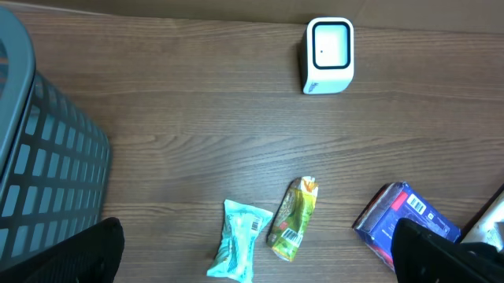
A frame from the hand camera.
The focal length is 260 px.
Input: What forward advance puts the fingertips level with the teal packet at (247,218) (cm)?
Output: 26.0 centimetres
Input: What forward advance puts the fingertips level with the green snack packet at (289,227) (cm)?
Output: 24.1 centimetres
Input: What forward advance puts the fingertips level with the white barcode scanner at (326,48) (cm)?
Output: 42.4 centimetres
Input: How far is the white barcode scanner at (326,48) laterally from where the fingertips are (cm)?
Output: right by 13.1 centimetres
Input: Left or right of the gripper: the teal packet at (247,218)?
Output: left
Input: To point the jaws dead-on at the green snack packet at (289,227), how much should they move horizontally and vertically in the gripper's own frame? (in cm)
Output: right by 5.7 centimetres; down by 23.4 centimetres
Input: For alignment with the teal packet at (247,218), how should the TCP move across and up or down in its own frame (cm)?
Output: left by 1.1 centimetres; down by 23.4 centimetres
